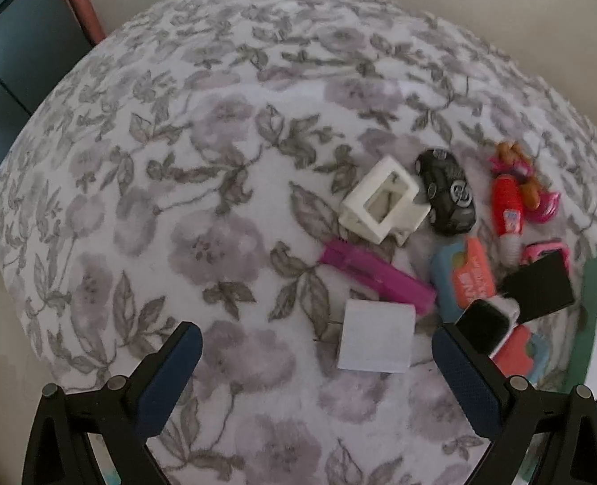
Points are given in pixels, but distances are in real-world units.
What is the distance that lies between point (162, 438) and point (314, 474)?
0.371 ft

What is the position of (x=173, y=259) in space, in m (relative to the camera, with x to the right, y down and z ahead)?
(-0.092, 0.012, 0.187)

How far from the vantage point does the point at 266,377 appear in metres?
0.160

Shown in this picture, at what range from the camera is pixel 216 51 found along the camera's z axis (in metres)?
0.267

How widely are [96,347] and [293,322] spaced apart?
170 millimetres

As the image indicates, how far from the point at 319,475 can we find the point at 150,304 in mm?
171

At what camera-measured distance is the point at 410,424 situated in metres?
0.143

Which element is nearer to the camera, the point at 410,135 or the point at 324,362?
the point at 324,362

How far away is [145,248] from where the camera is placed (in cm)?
19.2

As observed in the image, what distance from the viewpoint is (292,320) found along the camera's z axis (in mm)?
170

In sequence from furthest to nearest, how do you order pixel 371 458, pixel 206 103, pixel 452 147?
pixel 206 103, pixel 452 147, pixel 371 458

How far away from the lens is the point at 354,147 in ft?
0.678

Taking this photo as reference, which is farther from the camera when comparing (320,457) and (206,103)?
(206,103)

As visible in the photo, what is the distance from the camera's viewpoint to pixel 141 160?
0.717ft

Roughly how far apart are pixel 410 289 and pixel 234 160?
163 millimetres

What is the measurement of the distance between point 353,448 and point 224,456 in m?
0.089

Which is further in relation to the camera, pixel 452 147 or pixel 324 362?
pixel 452 147

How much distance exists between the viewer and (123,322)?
17.5cm

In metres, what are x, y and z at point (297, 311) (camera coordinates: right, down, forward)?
(-0.001, 0.044, 0.172)

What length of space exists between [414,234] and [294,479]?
0.639ft

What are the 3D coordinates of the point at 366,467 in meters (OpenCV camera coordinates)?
(0.043, 0.153, 0.135)

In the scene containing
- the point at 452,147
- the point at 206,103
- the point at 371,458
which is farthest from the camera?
the point at 206,103

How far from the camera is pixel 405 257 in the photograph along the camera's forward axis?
0.585 ft
